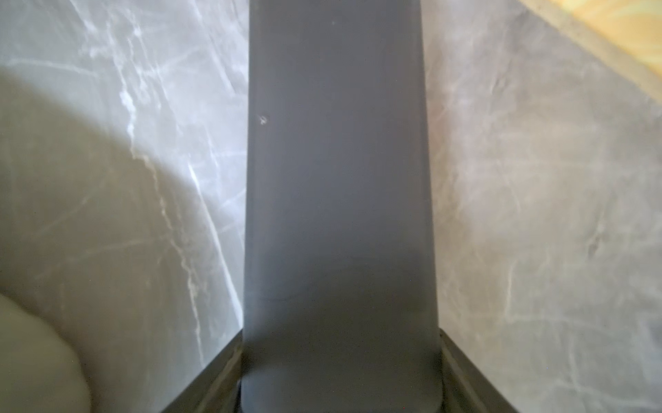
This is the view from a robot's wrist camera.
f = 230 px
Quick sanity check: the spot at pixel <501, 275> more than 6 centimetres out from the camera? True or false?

True

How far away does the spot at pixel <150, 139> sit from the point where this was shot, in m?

Roughly 0.115 metres

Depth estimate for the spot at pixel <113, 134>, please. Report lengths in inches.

Roughly 4.6 inches

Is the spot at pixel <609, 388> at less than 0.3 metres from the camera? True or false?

True

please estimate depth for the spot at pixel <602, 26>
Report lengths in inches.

Roughly 5.4 inches

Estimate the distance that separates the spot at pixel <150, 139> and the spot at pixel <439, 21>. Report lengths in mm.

Roughly 161 millimetres

